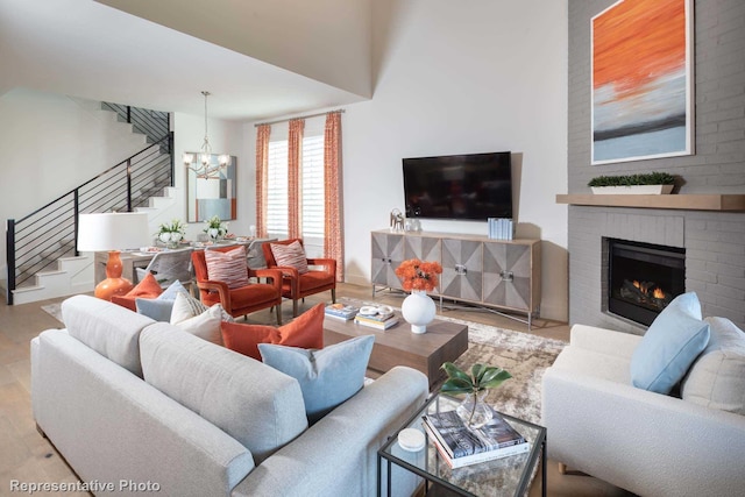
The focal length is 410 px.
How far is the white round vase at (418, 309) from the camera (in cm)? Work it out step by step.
Edge pixels: (418, 290), (418, 334)
True span ≈ 32.8 cm
Span in pixels = 334 − 290 = 44 px
Depth = focal length × true span ÷ span in pixels = 410 × 32.8 ÷ 44 = 305.6 cm
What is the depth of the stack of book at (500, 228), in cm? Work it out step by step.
Edge pixels: (487, 229), (514, 229)
True span ≈ 31.7 cm
Span in pixels = 514 − 487 = 27 px
Depth = focal length × true span ÷ span in pixels = 410 × 31.7 ÷ 27 = 481.4 cm
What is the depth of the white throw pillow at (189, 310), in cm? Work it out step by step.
Edge pixels: (172, 307), (208, 307)
True span ≈ 18.8 cm
Span in pixels = 208 − 172 = 36 px
Depth = focal length × true span ÷ span in pixels = 410 × 18.8 ÷ 36 = 214.1 cm
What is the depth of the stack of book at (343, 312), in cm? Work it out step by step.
Edge pixels: (325, 307), (356, 314)
True span ≈ 27.6 cm
Span in pixels = √((356 − 325)² + (314 − 307)²) = 32 px
Depth = focal length × true span ÷ span in pixels = 410 × 27.6 ÷ 32 = 353.6 cm
